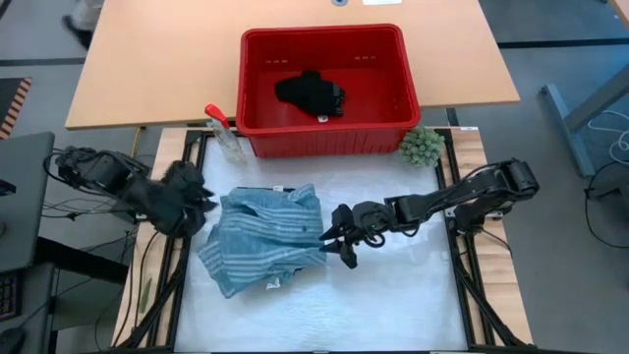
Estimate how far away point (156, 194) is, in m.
0.559
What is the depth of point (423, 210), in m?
0.715
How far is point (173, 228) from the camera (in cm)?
90.9
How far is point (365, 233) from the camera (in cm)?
77.6
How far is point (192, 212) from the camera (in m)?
0.666
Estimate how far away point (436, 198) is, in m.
0.709
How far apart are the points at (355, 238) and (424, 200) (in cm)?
19.3
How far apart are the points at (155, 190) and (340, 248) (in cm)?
42.6
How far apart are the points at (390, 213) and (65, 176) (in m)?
0.745
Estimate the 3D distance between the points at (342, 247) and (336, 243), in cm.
2.7
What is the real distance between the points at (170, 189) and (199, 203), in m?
0.131
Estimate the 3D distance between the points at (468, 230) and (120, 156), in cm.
89.0
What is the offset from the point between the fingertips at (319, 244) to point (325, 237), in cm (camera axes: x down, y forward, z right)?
-1.7, 1.1, 1.6
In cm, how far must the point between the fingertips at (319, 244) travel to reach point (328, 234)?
3.6
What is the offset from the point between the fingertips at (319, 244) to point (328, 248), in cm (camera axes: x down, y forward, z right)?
0.1, -4.4, 2.2
